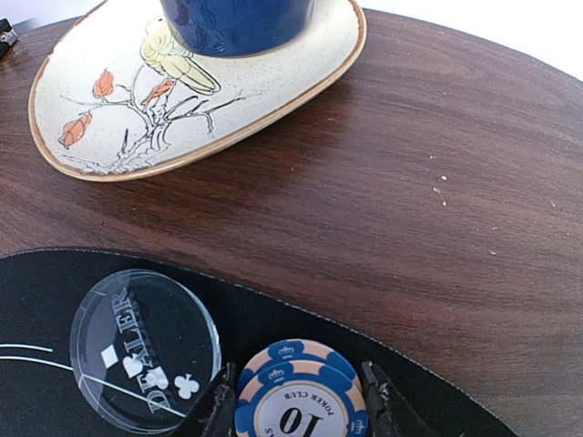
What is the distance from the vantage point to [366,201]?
0.410 ft

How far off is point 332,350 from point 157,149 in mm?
102

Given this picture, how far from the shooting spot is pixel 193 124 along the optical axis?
0.126m

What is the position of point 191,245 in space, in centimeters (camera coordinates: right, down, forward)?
(-4.1, 1.1, 11.8)

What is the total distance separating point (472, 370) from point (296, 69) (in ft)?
0.498

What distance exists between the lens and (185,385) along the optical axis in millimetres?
89

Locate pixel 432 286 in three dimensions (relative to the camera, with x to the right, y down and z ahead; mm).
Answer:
(53, 27, 110)

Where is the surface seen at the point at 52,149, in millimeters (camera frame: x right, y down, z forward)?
(-111, -30, 108)

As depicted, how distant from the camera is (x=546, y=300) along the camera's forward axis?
0.105 metres

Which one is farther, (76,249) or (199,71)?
(199,71)

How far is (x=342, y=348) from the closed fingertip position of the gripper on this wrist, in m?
0.019

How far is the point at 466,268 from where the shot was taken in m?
0.113

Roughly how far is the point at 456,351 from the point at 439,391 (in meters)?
0.017

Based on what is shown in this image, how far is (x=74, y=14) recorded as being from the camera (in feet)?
0.702

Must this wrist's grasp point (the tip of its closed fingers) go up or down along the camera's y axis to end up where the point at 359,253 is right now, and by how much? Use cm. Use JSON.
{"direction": "up", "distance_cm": 4.0}

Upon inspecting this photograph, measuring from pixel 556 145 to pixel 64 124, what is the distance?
28.2 centimetres

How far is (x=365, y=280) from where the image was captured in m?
0.112

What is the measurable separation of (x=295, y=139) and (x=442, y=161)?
7.0cm

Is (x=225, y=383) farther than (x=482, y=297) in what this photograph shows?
No

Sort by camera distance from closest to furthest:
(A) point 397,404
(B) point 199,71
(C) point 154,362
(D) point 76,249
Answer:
1. (A) point 397,404
2. (C) point 154,362
3. (D) point 76,249
4. (B) point 199,71

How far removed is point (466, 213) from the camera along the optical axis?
12.2 centimetres

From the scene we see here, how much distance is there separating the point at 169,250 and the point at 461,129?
151 millimetres

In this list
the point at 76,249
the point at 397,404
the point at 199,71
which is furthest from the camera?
the point at 199,71

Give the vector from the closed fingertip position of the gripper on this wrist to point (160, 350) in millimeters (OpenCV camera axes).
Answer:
(-48, -8, 1)

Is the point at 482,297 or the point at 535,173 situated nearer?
the point at 482,297

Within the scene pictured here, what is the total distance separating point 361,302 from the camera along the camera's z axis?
10.8cm

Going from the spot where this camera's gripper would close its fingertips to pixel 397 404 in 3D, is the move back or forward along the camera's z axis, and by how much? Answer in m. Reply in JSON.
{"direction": "back", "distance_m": 0.027}
